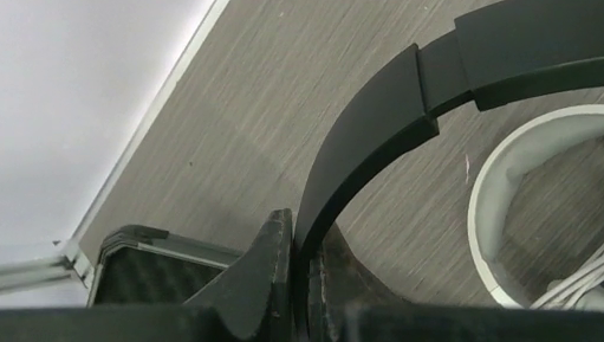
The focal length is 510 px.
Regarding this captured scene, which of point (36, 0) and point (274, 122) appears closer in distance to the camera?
point (36, 0)

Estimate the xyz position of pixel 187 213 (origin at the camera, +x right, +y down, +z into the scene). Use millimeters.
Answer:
(-137, 51, 614)

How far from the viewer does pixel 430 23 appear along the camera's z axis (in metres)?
0.47

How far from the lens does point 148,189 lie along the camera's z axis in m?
0.65

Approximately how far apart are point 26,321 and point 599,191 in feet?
1.46

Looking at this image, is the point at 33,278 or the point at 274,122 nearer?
the point at 274,122

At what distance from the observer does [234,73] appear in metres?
0.58

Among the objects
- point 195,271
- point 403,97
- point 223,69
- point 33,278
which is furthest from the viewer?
point 33,278

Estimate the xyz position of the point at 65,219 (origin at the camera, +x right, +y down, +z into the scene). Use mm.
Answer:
(-324, 66, 703)

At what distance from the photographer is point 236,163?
577 millimetres

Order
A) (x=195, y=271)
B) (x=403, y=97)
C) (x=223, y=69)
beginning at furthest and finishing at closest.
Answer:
(x=223, y=69)
(x=195, y=271)
(x=403, y=97)

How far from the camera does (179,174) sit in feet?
2.04

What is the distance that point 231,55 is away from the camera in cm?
58.3

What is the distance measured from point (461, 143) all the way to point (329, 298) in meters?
0.40

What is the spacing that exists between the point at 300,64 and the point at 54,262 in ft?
1.57

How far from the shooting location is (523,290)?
423mm

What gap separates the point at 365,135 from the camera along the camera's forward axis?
0.10 meters

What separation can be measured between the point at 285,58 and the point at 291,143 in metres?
0.09

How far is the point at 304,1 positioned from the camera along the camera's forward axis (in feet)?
1.76

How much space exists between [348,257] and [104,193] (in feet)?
2.12

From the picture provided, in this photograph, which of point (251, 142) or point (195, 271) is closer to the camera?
point (195, 271)

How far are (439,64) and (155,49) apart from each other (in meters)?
0.56

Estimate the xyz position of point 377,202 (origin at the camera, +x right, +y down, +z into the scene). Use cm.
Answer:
(7.3, 3.0, 49.3)
